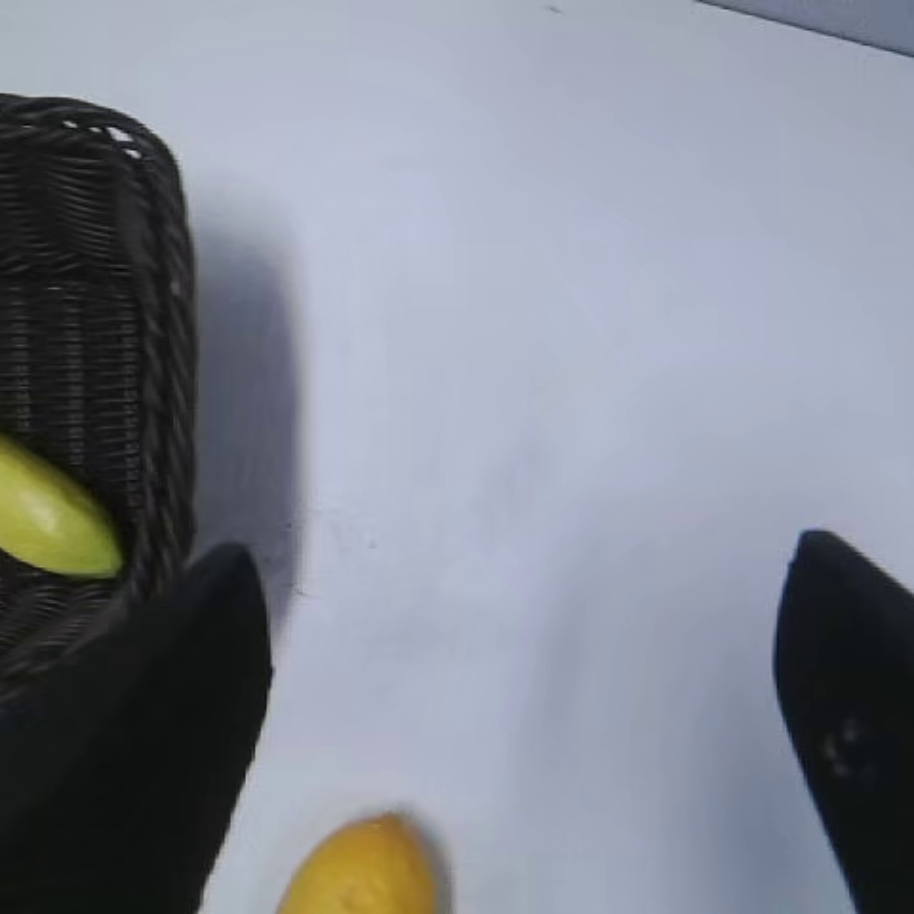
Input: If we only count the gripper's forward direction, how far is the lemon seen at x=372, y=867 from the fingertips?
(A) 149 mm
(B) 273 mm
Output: A
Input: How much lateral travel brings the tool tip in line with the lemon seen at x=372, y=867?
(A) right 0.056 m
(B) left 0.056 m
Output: B
